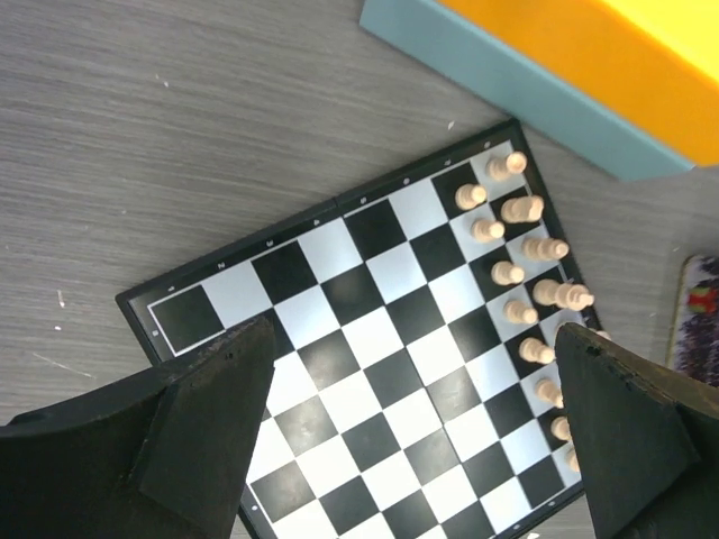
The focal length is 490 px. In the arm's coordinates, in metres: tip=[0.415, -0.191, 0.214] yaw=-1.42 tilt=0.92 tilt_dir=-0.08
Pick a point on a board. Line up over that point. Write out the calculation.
Board: pixel (373, 338)
Spot straight below the gripper: (339, 303)
Gap right in the picture ≈ 0.023 m
Gap up in the picture ≈ -0.023 m
Picture right, in the arm's axes = (cos(yaw), sin(yaw)) = (cos(-1.42), sin(-1.42)) = (0.150, -0.989)
Picture up, in the arm's axes = (-sin(yaw), cos(yaw)) = (0.989, 0.150)
Move = gap right * picture right + gap up * picture up = 0.023 * (0.150, -0.989) + (-0.023) * (0.989, 0.150) = (-0.019, -0.026) m
New position = tip + move = (0.415, -0.191) + (-0.019, -0.026) = (0.396, -0.217) m
Length of the move = sqrt((-0.019)^2 + (-0.026)^2) = 0.032 m
Lined up before the move (within 0.02 m)? 0.032 >= 0.02, so no
